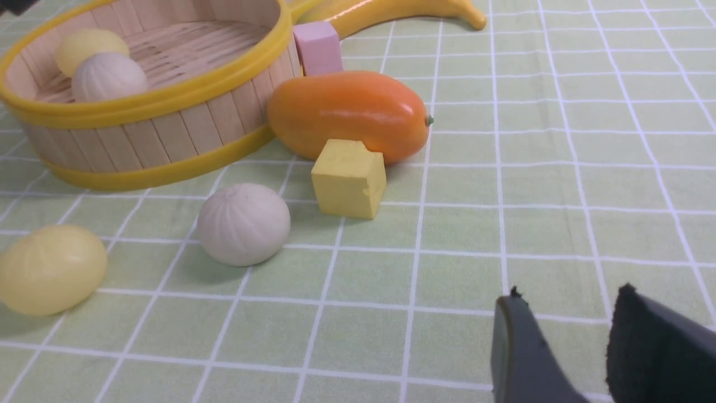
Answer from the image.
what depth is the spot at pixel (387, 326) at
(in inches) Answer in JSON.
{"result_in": 9.9}
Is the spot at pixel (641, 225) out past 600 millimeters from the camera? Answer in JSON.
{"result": false}
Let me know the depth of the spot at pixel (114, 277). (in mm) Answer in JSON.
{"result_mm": 297}
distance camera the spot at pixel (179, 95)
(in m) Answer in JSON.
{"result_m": 0.316}
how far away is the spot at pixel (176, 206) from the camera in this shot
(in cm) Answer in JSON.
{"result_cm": 33.7}
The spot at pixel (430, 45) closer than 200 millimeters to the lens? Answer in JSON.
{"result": false}
